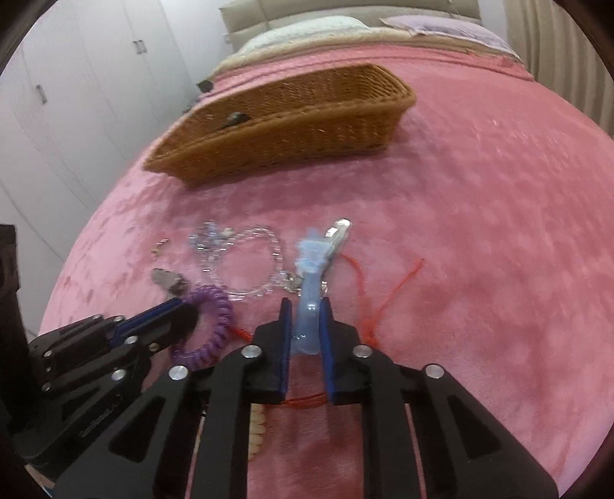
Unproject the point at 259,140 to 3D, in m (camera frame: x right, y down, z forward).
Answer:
(-0.040, -0.093, 0.185)

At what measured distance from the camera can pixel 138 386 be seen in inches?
2.74

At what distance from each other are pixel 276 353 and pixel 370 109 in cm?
16.6

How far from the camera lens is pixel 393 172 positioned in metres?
0.182

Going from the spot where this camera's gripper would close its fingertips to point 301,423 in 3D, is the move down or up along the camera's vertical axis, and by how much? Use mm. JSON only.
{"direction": "down", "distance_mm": 46}

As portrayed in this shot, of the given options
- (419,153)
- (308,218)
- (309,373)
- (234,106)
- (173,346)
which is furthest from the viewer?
(234,106)

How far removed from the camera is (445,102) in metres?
0.273

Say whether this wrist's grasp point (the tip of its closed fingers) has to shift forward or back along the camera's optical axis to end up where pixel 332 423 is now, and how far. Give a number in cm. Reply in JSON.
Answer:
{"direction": "back", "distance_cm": 4.2}

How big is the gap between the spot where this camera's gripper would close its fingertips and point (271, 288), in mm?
28

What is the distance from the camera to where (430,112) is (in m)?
0.252

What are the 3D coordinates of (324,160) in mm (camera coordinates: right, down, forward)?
(17, -84, 212)

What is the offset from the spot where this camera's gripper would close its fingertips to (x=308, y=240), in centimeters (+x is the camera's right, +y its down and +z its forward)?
(0.0, -4.2, 2.1)

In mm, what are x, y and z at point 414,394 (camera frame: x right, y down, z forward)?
(36, 48, 61)

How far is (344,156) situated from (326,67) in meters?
0.671

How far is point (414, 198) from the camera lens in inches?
6.26

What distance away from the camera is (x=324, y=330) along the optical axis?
0.305 feet

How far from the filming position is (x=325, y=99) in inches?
11.13

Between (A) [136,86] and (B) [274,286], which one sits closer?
(B) [274,286]

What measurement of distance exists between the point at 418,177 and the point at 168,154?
23.3 cm

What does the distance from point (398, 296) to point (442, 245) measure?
0.046 m

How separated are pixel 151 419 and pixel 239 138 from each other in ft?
0.626

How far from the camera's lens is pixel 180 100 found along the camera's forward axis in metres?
1.389

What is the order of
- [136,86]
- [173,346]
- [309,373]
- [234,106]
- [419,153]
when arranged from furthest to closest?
1. [136,86]
2. [234,106]
3. [419,153]
4. [173,346]
5. [309,373]

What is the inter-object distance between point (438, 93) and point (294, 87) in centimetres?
25.6

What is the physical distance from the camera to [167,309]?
127 millimetres

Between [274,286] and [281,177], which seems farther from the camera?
[281,177]

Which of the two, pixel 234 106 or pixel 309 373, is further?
pixel 234 106
